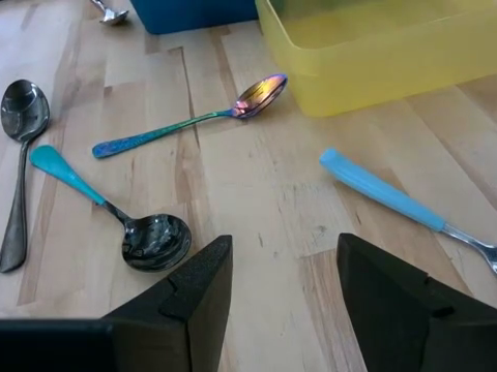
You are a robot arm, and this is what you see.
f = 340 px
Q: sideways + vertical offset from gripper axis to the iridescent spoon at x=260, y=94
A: left 0.7 cm / up 3.4 cm
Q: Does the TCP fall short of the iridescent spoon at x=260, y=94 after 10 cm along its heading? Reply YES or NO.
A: YES
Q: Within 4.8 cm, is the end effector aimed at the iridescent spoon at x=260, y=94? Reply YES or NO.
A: YES
